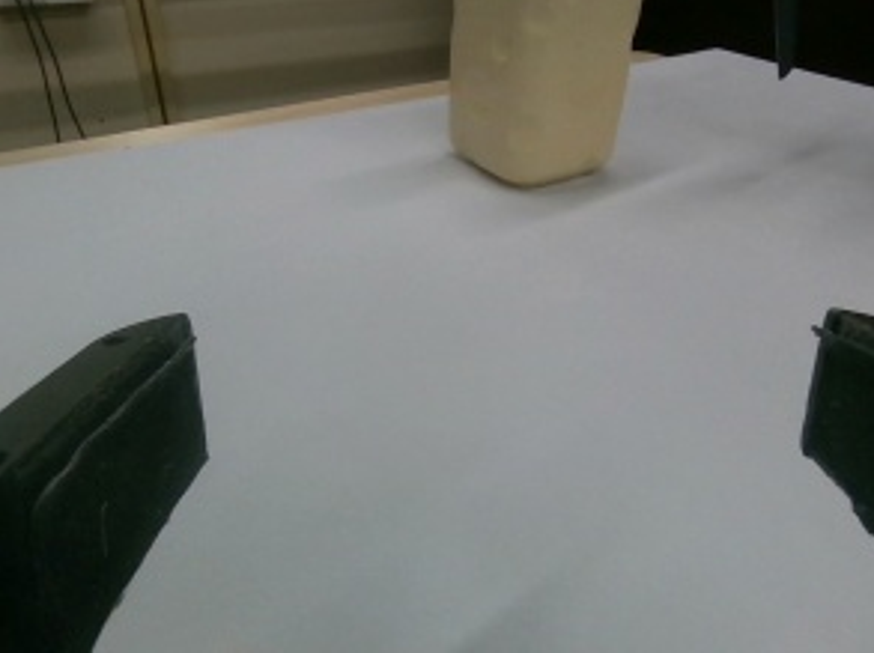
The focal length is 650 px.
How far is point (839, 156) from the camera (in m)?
0.435
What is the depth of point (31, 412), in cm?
6.5
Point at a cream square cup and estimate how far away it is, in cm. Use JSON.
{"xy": [541, 22], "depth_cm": 31.3}
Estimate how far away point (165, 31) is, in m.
1.353
